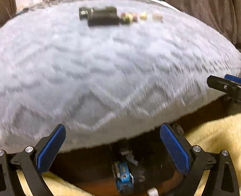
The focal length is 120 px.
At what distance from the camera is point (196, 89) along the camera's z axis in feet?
0.668

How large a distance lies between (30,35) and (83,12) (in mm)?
157

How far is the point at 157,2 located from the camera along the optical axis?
988 millimetres

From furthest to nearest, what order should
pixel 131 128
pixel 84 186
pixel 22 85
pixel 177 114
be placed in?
1. pixel 84 186
2. pixel 177 114
3. pixel 131 128
4. pixel 22 85

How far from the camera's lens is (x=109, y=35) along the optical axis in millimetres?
191

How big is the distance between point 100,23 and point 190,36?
0.242 meters

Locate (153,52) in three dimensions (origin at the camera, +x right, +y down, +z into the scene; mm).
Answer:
(55, -74, 176)

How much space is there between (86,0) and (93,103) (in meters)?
0.947

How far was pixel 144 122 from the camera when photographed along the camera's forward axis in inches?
8.26

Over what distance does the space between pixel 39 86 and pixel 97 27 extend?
17.5 centimetres

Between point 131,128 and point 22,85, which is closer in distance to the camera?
point 22,85

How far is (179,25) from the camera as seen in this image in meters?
0.302

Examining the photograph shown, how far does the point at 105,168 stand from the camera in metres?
0.463

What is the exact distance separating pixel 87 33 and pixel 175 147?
220mm

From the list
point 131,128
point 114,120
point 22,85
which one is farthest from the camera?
point 131,128

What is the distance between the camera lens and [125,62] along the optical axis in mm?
158

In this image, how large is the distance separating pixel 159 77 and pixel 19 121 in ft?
0.696

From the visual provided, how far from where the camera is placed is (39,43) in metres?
0.160

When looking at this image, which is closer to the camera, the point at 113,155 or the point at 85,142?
the point at 85,142

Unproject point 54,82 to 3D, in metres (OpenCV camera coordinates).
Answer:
(-0.082, -0.019, 0.128)

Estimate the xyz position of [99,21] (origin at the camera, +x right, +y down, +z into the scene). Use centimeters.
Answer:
(-4.3, -16.7, 21.3)

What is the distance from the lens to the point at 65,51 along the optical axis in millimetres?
151

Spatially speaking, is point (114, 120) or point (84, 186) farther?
point (84, 186)
